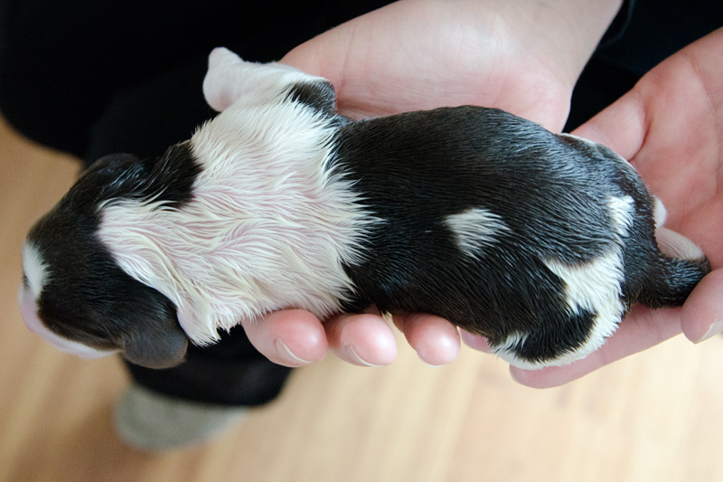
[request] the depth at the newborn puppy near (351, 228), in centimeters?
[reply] 18.4
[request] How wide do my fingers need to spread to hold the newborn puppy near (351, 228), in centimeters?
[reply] 5.9
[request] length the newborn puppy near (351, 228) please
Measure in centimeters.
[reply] 17.0
